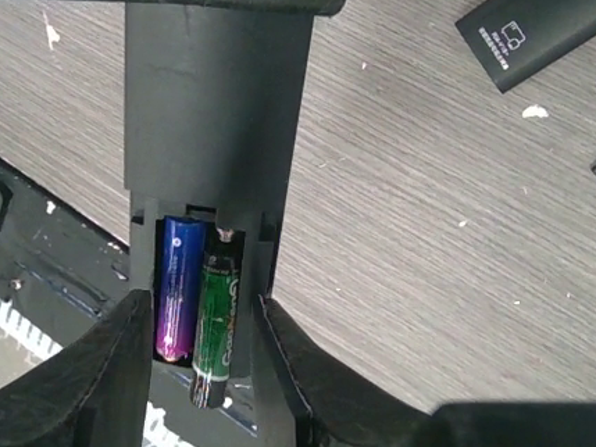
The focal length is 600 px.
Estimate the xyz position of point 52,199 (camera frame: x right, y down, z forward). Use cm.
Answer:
(-17.2, -1.7, 40.1)

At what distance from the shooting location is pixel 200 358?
0.506 feet

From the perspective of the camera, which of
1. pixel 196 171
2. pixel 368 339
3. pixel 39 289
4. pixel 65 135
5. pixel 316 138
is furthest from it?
pixel 39 289

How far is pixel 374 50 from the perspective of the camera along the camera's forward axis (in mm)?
311

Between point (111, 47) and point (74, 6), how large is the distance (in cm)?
3.5

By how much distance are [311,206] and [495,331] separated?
0.386ft

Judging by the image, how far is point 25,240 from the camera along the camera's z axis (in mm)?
417

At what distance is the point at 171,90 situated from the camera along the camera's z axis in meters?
0.12

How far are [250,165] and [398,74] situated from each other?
0.648 ft

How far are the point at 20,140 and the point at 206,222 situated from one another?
0.31 meters

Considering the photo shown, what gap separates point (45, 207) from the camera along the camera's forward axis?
0.40 m

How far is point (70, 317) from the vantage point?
42.2 cm

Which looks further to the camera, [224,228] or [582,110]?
[582,110]

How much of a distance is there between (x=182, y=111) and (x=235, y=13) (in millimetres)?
23

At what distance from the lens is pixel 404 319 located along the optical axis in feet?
1.14

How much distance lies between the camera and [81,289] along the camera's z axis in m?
0.41

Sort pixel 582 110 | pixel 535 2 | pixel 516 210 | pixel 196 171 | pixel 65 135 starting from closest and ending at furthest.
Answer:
pixel 196 171 → pixel 535 2 → pixel 582 110 → pixel 516 210 → pixel 65 135

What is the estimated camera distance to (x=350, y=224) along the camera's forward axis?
0.34 metres

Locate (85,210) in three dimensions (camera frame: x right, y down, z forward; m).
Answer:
(-0.145, -0.009, 0.395)

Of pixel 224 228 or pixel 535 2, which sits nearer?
pixel 224 228

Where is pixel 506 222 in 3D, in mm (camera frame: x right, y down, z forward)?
(102, 0, 317)

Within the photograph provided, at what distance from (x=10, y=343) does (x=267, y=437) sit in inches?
16.53

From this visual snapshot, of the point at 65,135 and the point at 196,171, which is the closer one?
the point at 196,171
